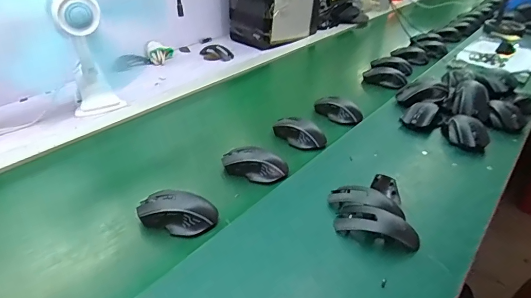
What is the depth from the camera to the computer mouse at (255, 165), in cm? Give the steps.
Edge pixels: (223, 154), (288, 175)
Physical size across the view ~ 12.3 cm
Size in the image = sqrt((288 - 223)**2 + (175 - 154)**2) = 68 px
Focal length ~ 390 px
Distance from the camera = focal length * physical size / size in the image = 390 * 12.3 / 68 = 70.5 cm
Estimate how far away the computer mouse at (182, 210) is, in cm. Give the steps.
Edge pixels: (136, 207), (218, 218)
Physical size across the view ~ 12.3 cm
Size in the image = sqrt((218 - 136)**2 + (218 - 207)**2) = 83 px
Distance from the camera = focal length * physical size / size in the image = 390 * 12.3 / 83 = 57.8 cm
